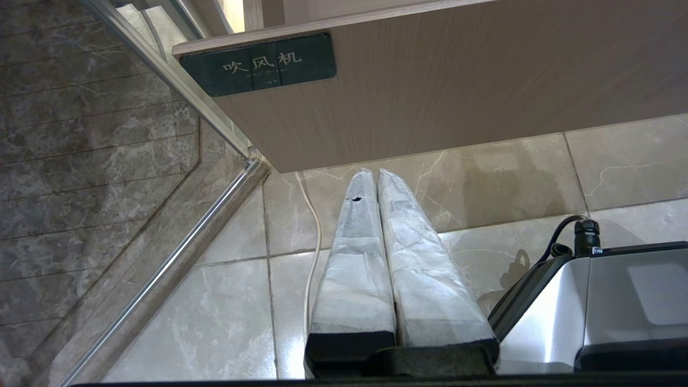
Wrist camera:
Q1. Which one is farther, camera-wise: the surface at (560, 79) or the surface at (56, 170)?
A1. The farther one is the surface at (56, 170).

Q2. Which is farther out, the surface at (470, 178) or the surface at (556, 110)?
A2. The surface at (470, 178), I'd say.

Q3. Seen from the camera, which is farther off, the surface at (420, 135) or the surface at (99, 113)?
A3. Looks like the surface at (99, 113).

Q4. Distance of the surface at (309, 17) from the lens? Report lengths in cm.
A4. Roughly 44.1 centimetres from the viewpoint.

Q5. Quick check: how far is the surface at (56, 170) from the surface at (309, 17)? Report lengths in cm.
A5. They're about 58.9 centimetres apart.

